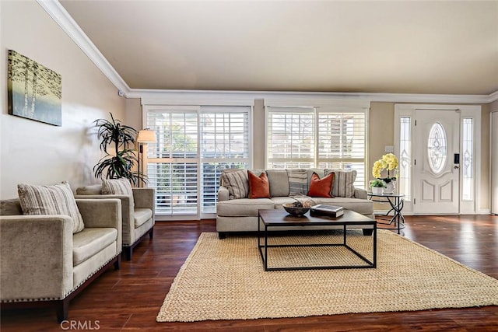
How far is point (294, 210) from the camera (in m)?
2.614
